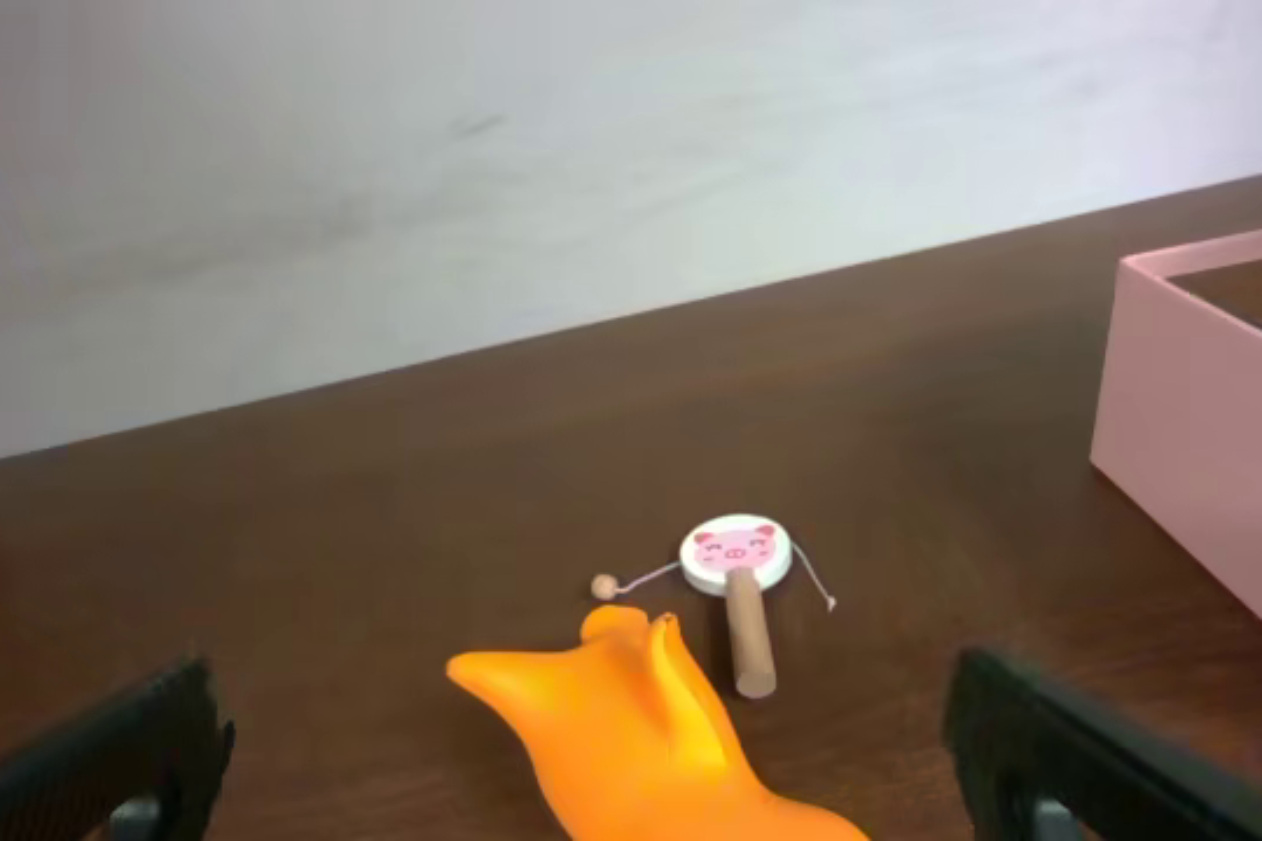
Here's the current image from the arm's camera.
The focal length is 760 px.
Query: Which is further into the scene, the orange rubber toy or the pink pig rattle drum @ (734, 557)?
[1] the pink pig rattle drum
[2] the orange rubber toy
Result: [1]
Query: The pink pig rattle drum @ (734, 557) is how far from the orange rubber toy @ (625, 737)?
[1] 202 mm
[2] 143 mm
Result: [2]
